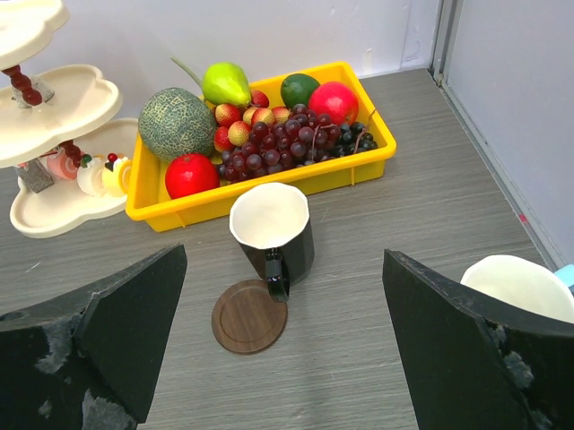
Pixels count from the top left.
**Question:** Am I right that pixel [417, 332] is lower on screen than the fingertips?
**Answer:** yes

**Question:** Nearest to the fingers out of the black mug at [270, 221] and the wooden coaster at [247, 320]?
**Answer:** black mug

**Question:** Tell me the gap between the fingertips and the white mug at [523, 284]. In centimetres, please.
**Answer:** 24.4

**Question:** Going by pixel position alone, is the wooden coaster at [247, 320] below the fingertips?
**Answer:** yes

